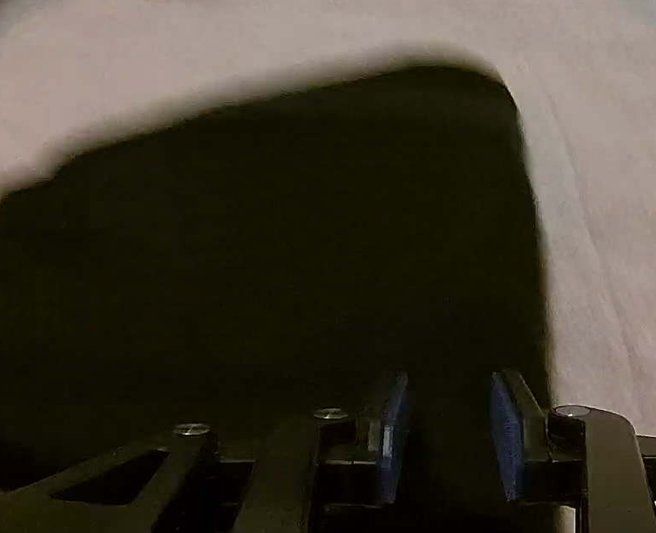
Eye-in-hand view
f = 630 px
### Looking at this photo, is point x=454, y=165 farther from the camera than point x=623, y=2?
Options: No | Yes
No

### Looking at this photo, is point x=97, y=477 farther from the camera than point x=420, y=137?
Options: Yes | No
No

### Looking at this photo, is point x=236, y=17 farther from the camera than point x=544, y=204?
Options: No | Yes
Yes

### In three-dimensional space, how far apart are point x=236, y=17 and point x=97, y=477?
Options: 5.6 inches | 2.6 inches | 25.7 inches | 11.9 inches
25.7 inches

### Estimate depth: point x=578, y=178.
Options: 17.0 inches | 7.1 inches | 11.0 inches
11.0 inches

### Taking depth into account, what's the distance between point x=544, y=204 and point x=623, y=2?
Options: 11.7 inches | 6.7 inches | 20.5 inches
11.7 inches

